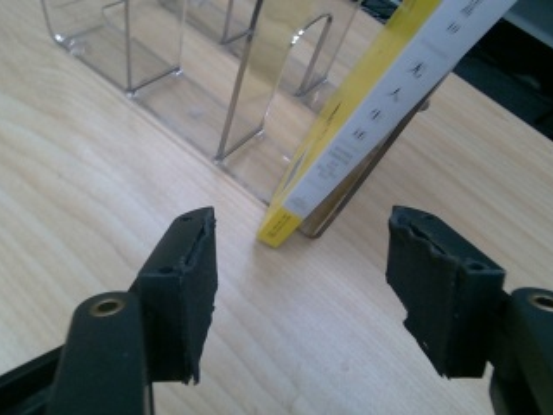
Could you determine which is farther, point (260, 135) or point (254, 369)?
point (260, 135)

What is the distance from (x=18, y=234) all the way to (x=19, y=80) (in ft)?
0.382

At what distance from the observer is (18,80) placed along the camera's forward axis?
0.795 ft

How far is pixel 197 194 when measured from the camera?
231 millimetres

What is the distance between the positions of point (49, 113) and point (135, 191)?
8.0 centimetres

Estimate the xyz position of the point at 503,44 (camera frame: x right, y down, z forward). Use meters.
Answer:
(1.034, -0.745, 1.709)

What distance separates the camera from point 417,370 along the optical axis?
0.678ft

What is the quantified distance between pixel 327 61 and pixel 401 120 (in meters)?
0.168

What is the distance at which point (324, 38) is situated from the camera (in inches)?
10.38

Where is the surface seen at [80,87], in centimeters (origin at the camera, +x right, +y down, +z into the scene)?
(-13.3, -8.2, 25.2)

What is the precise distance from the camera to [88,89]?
0.254 metres

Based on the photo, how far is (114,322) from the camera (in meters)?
0.061

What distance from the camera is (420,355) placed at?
21.2 cm

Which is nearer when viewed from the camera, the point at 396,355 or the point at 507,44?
the point at 396,355

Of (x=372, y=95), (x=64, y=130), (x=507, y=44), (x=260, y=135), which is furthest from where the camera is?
(x=507, y=44)

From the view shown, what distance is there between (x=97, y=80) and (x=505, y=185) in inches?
12.98

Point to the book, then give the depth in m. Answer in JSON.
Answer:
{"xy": [365, 121], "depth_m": 0.144}

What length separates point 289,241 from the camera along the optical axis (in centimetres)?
23.0
